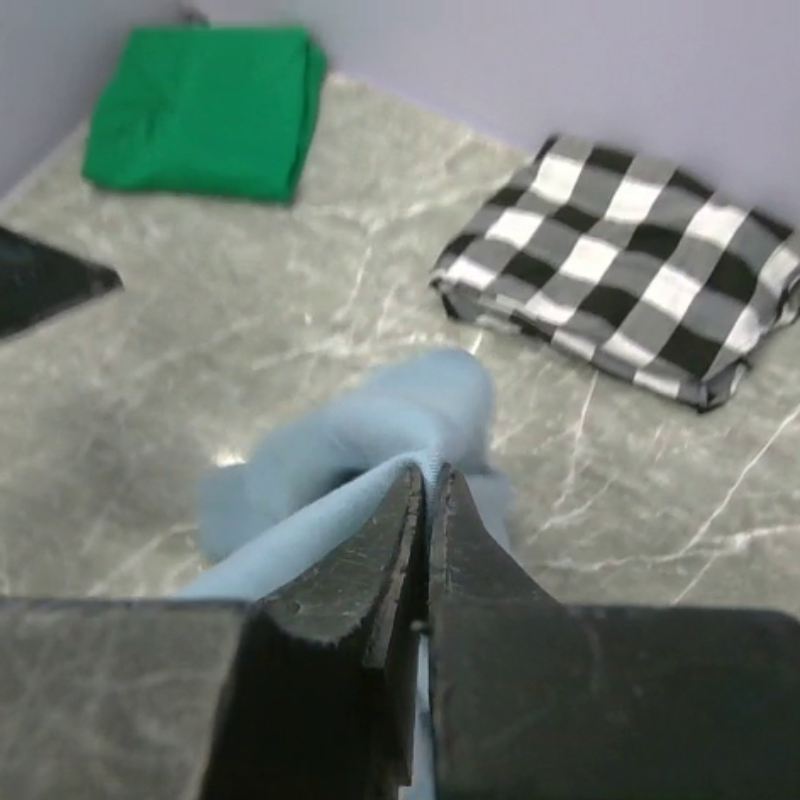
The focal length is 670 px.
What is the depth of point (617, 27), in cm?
53.3
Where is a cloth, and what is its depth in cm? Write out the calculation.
Position in the image: (605, 255)
Endpoints: (482, 210), (784, 323)
Span in the image = sqrt((784 - 482)^2 + (323 - 210)^2) = 322 px
Real span: about 29.0 cm
Distance from the camera = focal length * real span / span in the image = 670 * 29.0 / 322 = 60.3 cm
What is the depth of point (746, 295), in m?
0.56
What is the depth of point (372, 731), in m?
0.06
